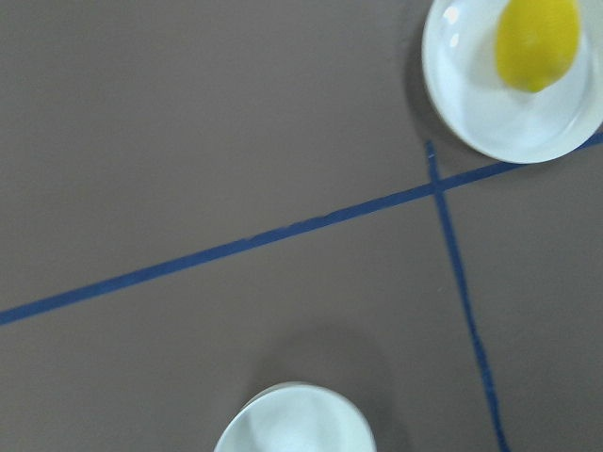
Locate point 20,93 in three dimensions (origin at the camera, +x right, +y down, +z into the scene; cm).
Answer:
(-21.7, -10.4, 33.5)

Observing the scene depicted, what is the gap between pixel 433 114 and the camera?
37.8cm

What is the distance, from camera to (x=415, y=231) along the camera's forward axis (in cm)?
37.5

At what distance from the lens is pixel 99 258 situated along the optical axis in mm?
341

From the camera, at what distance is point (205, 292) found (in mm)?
351

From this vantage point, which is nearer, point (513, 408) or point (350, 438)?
point (350, 438)

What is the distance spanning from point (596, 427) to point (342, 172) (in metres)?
0.326

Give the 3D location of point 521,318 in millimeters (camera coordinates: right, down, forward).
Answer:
(194, 80, 385)

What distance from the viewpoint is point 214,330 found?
35.1 cm

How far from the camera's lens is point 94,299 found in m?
0.340

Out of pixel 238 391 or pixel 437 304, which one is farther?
pixel 437 304

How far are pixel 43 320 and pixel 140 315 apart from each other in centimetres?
7.2

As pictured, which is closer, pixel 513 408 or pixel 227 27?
pixel 227 27

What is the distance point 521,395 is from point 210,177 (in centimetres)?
32.8

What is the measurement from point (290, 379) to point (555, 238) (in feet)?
0.866

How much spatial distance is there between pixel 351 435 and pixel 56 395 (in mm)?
233

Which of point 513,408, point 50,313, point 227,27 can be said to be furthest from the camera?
point 513,408

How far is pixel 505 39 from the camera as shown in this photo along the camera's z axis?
0.362 m

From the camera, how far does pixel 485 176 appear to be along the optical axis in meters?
0.382

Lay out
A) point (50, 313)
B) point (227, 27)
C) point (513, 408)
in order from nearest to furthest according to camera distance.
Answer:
point (50, 313)
point (227, 27)
point (513, 408)

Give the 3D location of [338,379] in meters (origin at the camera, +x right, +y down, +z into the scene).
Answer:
(0.031, 0.125, 0.363)

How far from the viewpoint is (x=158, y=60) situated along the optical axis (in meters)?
0.350

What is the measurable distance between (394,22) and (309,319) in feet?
0.865
